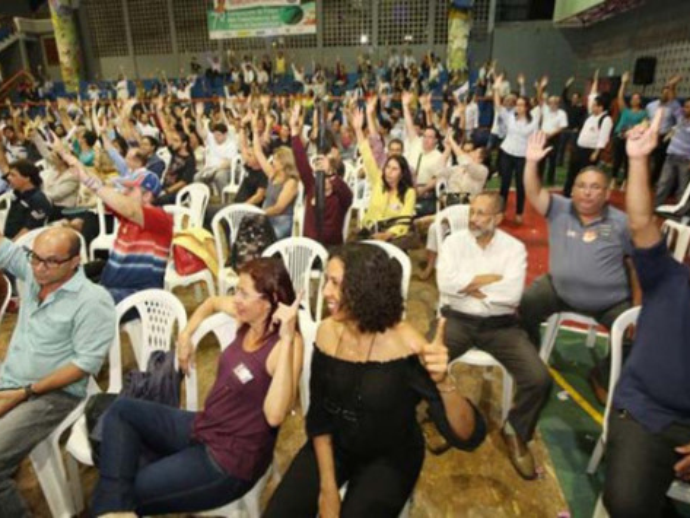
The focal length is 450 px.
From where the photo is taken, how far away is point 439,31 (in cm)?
1616

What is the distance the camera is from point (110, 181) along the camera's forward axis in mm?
4317

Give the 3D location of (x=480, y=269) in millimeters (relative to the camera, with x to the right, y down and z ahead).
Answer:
(775, 58, 2559)

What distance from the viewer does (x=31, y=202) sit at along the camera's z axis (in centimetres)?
388

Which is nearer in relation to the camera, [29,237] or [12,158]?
[29,237]

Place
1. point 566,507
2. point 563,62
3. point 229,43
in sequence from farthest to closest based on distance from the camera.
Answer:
point 229,43 > point 563,62 > point 566,507

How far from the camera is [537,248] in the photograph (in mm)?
4995

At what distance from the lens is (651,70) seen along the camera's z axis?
30.1 feet

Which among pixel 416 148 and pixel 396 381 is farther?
pixel 416 148

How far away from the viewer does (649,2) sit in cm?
985

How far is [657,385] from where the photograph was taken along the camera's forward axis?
172cm

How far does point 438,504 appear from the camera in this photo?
207 cm

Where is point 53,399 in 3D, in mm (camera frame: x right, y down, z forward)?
(-1253, 603, 1996)

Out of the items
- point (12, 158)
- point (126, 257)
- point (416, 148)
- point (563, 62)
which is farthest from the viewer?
point (563, 62)

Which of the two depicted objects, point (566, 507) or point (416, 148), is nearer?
point (566, 507)

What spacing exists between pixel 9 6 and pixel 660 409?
27.0 meters

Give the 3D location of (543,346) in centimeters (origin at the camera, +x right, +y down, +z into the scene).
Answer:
(127, 56, 284)

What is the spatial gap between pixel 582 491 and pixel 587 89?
42.1 feet

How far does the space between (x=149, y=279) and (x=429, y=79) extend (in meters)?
13.6

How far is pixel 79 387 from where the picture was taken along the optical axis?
2.08 metres

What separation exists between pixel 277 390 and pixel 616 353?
4.85ft

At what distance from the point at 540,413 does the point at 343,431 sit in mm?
1305

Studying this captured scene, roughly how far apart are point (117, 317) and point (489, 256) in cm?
196
